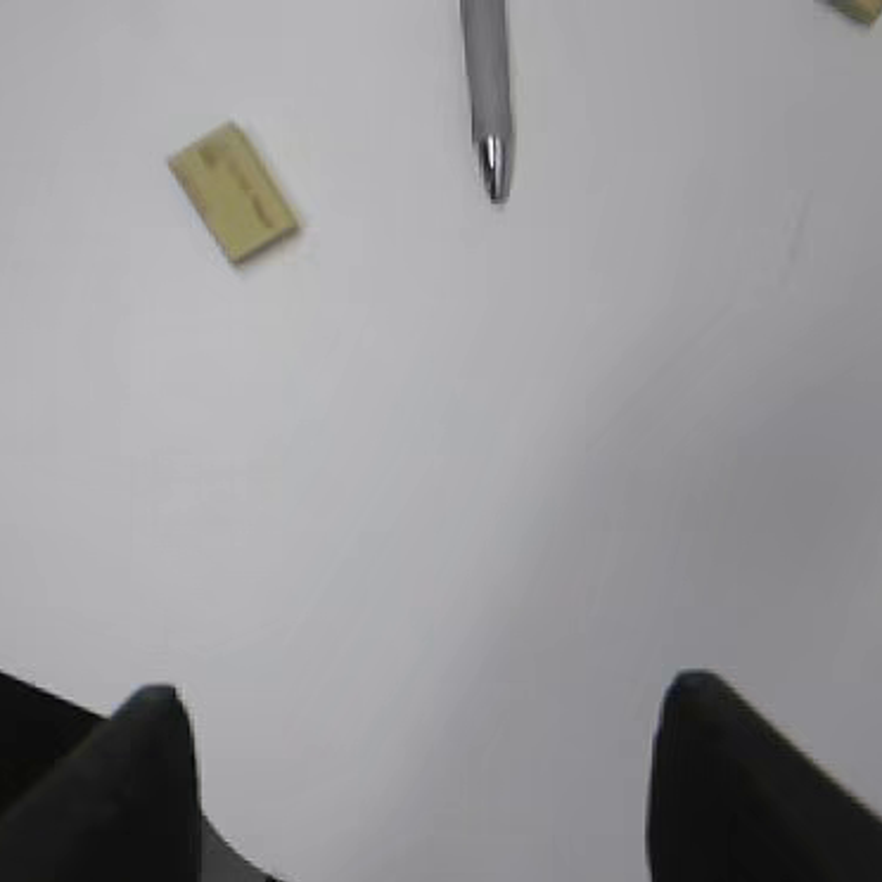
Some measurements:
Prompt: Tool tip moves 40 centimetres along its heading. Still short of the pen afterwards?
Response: No.

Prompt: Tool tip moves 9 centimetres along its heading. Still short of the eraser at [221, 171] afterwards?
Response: Yes.

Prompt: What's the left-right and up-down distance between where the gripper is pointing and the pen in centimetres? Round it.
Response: Before approaching the pen, the arm must first move 2 centimetres to the right and 6 centimetres up.

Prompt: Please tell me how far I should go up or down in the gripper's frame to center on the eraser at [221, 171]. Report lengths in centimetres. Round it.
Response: In the tool frame, the eraser at [221, 171]'s up/down displacement from the approach line is 3 centimetres up.

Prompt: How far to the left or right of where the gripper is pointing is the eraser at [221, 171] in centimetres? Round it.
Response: I need to move sideways to line up with the eraser at [221, 171], and the move is 5 centimetres to the left.

